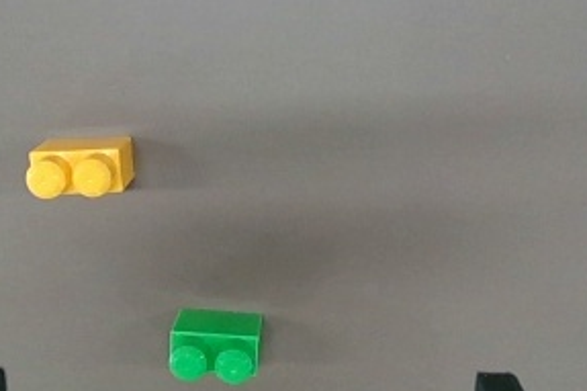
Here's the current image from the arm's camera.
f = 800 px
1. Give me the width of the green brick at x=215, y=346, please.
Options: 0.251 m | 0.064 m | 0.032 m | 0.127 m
0.064 m
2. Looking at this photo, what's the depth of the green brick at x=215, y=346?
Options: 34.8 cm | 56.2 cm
56.2 cm
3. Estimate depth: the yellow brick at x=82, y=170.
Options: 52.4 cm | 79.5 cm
52.4 cm
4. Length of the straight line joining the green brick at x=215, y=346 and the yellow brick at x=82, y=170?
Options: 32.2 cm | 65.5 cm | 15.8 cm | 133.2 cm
15.8 cm
